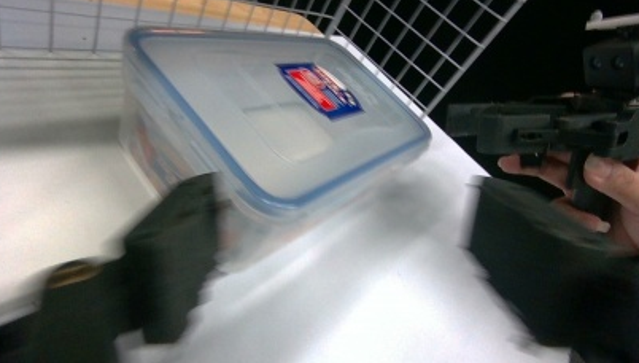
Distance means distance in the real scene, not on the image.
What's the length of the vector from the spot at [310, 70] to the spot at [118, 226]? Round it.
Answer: 15 cm
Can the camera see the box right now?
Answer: yes
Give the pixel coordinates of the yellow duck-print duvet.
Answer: I can't find the yellow duck-print duvet in this picture.
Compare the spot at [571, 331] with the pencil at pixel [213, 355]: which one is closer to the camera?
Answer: There isn't a pencil in this view.
